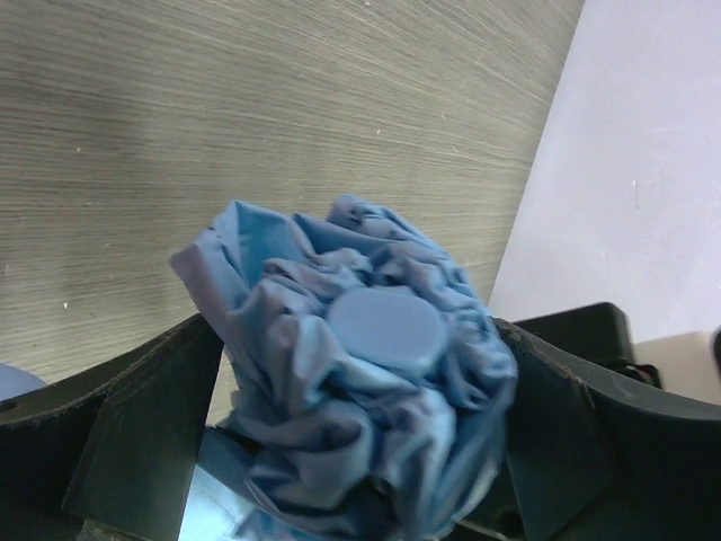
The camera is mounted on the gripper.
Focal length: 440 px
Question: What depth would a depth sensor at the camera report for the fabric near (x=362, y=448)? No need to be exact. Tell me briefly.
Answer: That's 90 mm.

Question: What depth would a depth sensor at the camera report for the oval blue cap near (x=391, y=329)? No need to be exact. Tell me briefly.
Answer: That's 97 mm.

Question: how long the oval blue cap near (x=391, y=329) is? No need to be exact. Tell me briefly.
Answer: It comes to about 27 mm.

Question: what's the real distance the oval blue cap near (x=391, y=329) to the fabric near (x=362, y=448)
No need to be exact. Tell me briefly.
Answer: 25 mm

